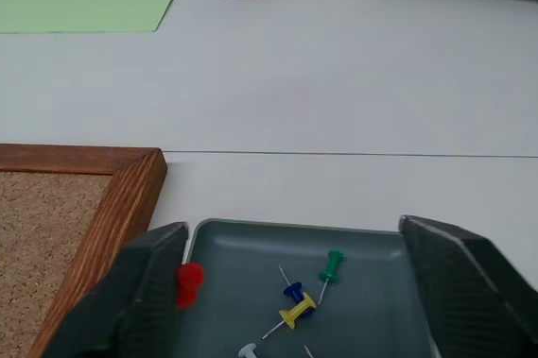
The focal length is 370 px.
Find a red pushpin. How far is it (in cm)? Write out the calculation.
Position in the image: (189, 282)
Edges: (189, 306), (190, 262)
Size in the image = sqrt((190 - 189)^2 + (306 - 262)^2) = 44 px
True size: about 1.1 cm
Distance from the camera = focal length * true size / size in the image = 370 * 1.1 / 44 = 9.3 cm
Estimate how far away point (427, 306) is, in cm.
8.6
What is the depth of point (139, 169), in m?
0.183
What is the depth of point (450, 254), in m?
0.076
